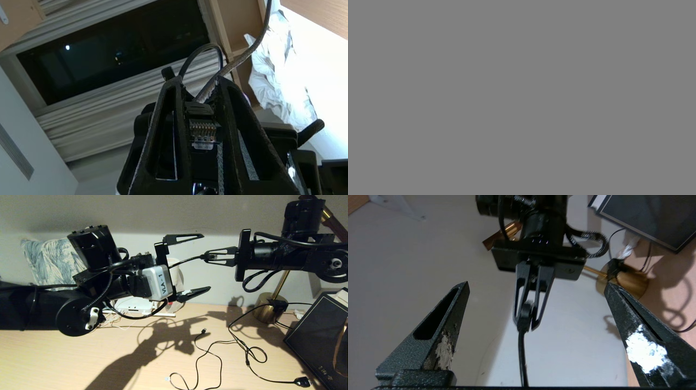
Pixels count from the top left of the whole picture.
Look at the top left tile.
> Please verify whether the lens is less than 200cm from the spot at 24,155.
no
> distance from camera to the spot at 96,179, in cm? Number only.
304.2
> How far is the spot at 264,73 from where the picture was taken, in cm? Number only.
266.0
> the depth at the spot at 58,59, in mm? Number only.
2741
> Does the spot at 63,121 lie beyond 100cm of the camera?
yes
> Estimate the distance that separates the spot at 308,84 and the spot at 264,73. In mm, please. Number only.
443
